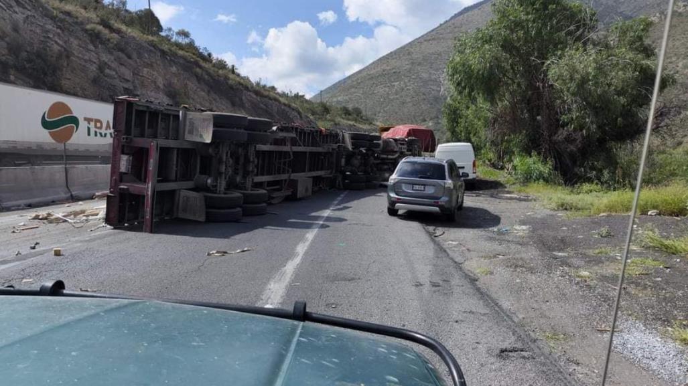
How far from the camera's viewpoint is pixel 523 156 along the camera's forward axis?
25.8m

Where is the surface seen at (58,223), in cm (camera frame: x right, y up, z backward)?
(-561, -59, -1100)

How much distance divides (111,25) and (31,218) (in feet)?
82.9

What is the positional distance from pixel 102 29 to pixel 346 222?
2488cm

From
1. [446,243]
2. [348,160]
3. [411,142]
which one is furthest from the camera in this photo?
[411,142]

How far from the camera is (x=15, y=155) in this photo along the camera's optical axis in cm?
1714

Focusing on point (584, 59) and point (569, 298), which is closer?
point (569, 298)

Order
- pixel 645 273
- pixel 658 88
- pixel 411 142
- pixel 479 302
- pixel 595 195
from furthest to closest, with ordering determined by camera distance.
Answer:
pixel 411 142, pixel 595 195, pixel 645 273, pixel 479 302, pixel 658 88

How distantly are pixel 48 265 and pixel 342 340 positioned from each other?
6.39 metres

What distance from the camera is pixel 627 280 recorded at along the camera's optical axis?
7.66 metres

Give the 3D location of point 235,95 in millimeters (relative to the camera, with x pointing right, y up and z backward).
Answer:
(-8226, 7413, -42438)

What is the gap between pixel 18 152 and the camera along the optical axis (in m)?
17.2

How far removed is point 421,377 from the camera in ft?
6.64

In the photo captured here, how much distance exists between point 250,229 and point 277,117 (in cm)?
3653

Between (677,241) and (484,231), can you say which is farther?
(484,231)

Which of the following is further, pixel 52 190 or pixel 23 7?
pixel 23 7

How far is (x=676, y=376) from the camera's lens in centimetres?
462

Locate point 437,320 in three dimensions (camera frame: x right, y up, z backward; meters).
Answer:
(0.96, -1.32, -5.78)

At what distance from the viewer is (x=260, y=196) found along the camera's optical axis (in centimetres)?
1352

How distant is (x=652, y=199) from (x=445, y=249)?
6.44 meters

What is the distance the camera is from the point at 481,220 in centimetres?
1509

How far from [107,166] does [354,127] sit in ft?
172

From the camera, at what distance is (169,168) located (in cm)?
1165
